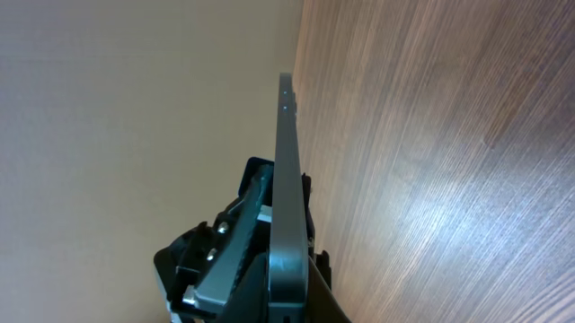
<question>I need the depth offset of pixel column 429, row 259 relative to pixel column 172, row 302, please.
A) 36.6 cm
B) 25.4 cm</question>
<answer>B) 25.4 cm</answer>
<question>What's the distance from my viewpoint to pixel column 366, row 73?
A) 301.7 cm
B) 46.0 cm
C) 86.1 cm
D) 161.1 cm</question>
<answer>B) 46.0 cm</answer>
<question>Depth to pixel column 388, row 250, please.
A) 106.5 cm
B) 50.3 cm
C) 11.2 cm
D) 23.8 cm</question>
<answer>B) 50.3 cm</answer>
<question>How far is pixel column 217, row 77 from where the picture was taken?
A) 52.0 cm
B) 21.5 cm
C) 33.5 cm</question>
<answer>A) 52.0 cm</answer>
<question>Quick one: depth of pixel column 407, row 195?
A) 97.3 cm
B) 44.7 cm</question>
<answer>B) 44.7 cm</answer>
<question>the camera and pixel column 72, row 138 less than 80 cm apart?
A) No
B) Yes</question>
<answer>B) Yes</answer>
<question>Work out how far pixel column 366, row 73 is from pixel column 172, row 302.
A) 83.3 cm
B) 41.0 cm</question>
<answer>B) 41.0 cm</answer>
